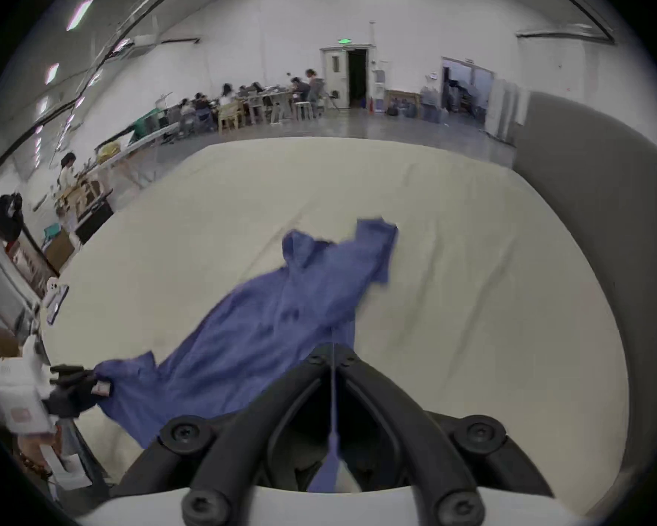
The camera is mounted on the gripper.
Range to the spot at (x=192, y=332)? 11.3 inches.
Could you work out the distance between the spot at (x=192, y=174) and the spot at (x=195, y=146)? 167.1 inches.
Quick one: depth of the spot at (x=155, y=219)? 21.5 inches.
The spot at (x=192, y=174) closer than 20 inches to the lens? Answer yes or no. No.
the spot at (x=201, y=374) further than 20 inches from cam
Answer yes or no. No.
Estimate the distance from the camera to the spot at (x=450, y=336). 10.6 inches.
